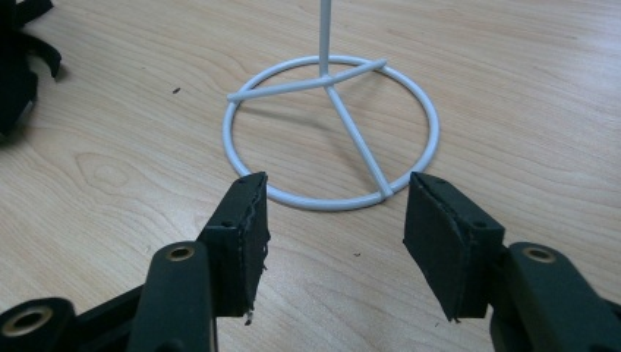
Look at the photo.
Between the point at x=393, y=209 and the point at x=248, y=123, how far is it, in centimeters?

10.7 cm

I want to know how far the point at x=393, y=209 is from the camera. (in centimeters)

16.7 cm

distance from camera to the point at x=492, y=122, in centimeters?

20.3 cm

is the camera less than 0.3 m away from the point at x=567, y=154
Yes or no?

yes

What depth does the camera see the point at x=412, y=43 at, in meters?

0.261 m

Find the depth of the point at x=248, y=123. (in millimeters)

209 mm

